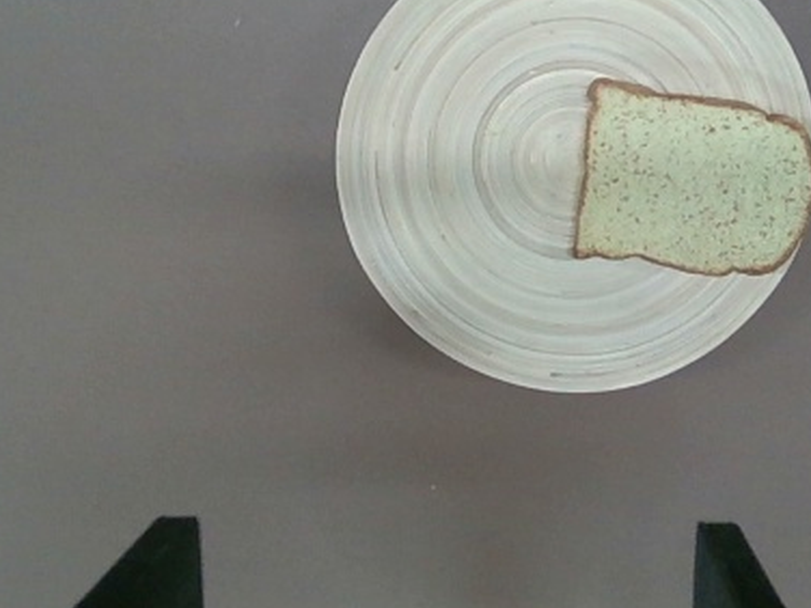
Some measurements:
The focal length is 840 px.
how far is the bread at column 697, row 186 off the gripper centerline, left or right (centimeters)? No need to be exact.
Right: 13 cm

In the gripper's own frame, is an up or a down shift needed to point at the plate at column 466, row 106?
Up

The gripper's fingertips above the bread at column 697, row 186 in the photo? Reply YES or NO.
NO

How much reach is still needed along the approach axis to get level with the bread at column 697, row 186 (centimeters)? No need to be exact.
36 cm

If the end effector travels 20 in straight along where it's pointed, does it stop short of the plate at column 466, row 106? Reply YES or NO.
NO

